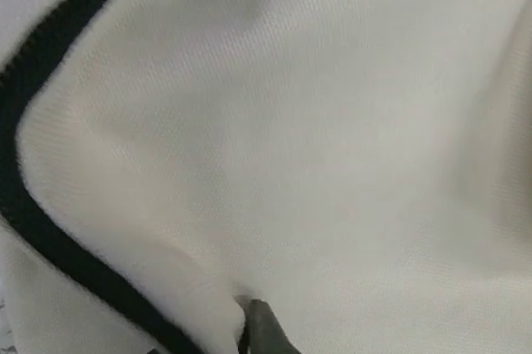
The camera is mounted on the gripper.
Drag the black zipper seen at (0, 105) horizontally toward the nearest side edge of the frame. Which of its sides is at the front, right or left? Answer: left
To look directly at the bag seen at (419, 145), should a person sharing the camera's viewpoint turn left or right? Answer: right
